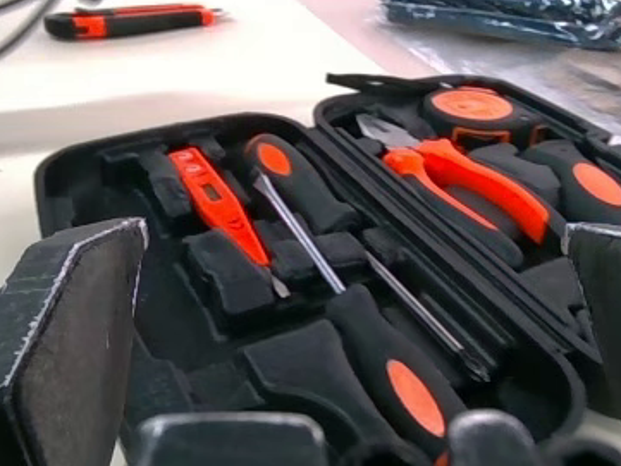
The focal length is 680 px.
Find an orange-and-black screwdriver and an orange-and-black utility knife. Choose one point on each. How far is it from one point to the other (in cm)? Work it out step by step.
Orange-and-black screwdriver: pixel (410, 389), depth ~ 21.9 cm
Orange-and-black utility knife: pixel (119, 23), depth ~ 56.8 cm
Offset in the image plane ~ 29.2 cm
Depth offset = 56.8 - 21.9 = 34.9 cm
Straight-line distance = sqrt(offset in the image plane**2 + depth offset**2) = sqrt(29.2**2 + 34.9**2) = 45.5 cm
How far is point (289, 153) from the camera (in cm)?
34.2
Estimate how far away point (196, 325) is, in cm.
26.1
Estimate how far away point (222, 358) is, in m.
0.245
